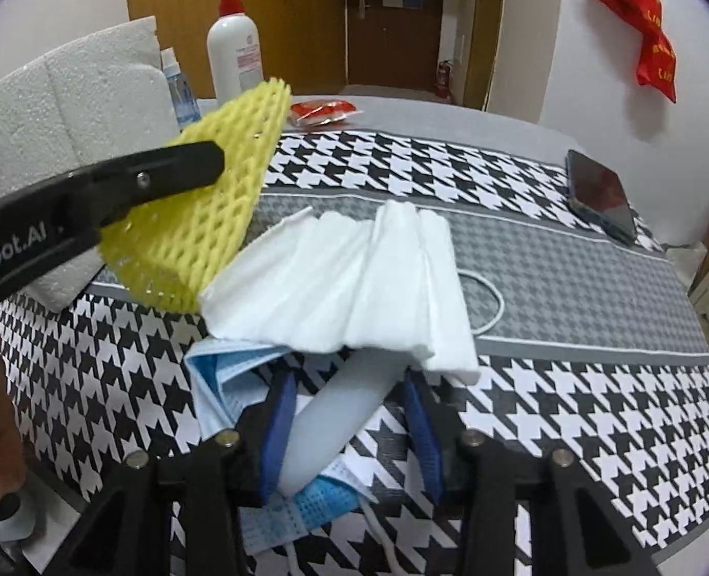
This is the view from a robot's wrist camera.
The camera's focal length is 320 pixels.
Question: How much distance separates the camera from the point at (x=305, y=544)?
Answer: 0.085 metres

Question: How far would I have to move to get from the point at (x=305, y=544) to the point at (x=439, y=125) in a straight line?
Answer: 0.394 metres

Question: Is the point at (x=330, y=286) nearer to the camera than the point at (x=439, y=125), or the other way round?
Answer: The point at (x=330, y=286)

